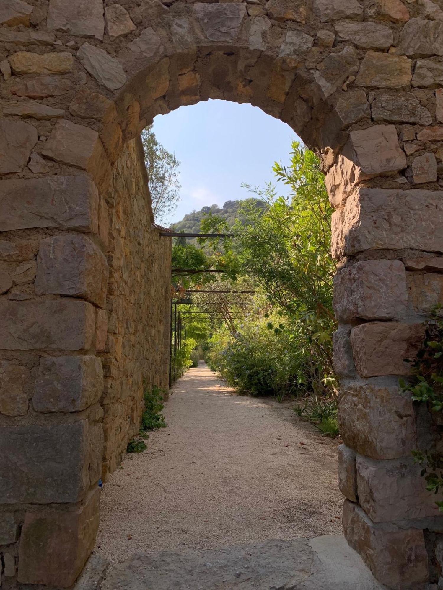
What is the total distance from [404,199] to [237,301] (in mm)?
9672

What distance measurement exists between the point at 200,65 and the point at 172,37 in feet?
0.71

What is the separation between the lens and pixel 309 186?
4402 mm

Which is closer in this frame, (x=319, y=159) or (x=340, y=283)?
(x=340, y=283)

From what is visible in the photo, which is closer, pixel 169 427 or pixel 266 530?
pixel 266 530

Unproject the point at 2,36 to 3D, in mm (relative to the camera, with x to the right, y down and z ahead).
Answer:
(-1091, -1290, 2035)

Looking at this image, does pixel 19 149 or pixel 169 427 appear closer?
pixel 19 149

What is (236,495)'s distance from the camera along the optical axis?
2891mm

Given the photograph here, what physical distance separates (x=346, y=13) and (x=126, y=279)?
2.63 metres

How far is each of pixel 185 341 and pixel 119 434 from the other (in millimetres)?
9626

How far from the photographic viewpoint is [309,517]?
2.52 m

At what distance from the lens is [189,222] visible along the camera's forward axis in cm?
4234

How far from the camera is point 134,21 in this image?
2.09 meters

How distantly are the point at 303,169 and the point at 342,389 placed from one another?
9.46 ft

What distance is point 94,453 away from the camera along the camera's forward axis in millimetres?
2023

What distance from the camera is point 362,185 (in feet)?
6.95

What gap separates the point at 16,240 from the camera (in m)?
1.96

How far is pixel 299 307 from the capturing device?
4812 millimetres

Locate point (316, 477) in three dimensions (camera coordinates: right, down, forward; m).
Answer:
(0.77, 1.48, 3.32)

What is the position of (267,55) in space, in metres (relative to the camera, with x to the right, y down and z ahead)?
(0.24, -1.25, 2.13)

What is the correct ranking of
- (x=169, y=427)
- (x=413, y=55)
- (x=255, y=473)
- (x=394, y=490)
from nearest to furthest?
(x=394, y=490) < (x=413, y=55) < (x=255, y=473) < (x=169, y=427)

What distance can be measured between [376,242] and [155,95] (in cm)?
147

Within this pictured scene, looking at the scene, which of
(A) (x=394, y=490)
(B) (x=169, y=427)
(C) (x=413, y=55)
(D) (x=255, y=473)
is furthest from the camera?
(B) (x=169, y=427)
